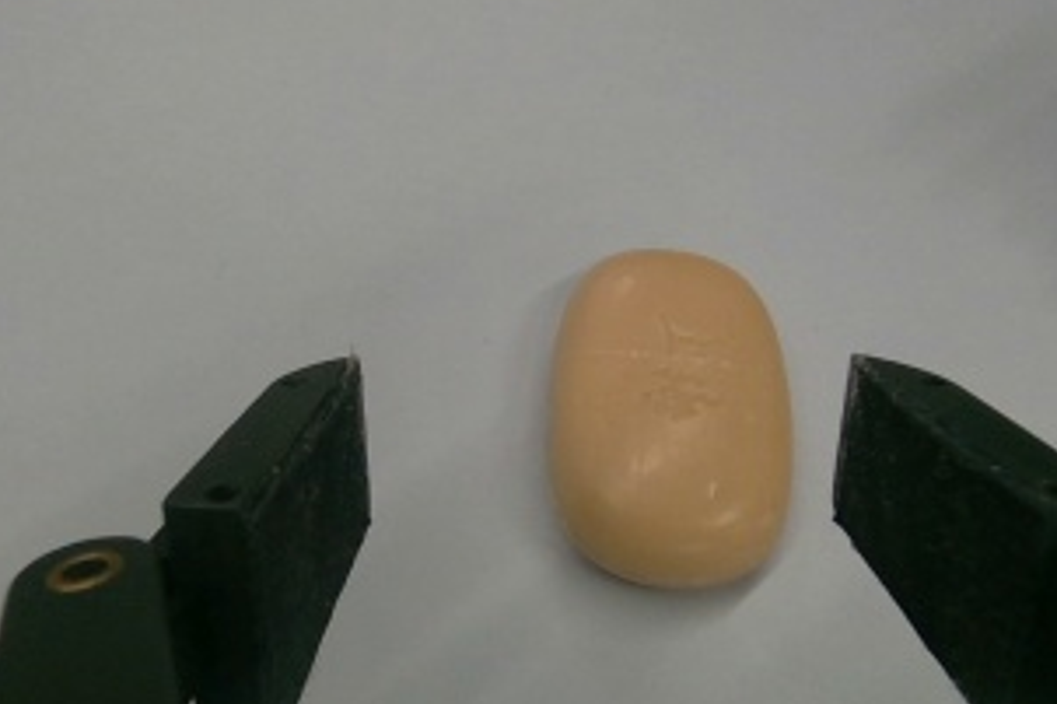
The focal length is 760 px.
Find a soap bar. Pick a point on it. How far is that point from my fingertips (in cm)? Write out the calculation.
Where the fingertips would meet: pixel (590, 415), depth: about 11.4 cm
Soap bar: pixel (670, 415), depth: about 17.3 cm
Forward = object depth - fingertip depth = 17.3 - 11.4 = 5.9 cm
Right of the fingertips: about 2.3 cm
Down from the fingertips: about 0.4 cm
Straight-line distance = sqrt(forward^2 + right^2 + down^2) = sqrt(5.9^2 + 2.3^2 + 0.4^2) = 6.3 cm
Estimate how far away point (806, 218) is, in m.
0.245
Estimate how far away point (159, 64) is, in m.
0.273
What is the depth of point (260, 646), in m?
0.069
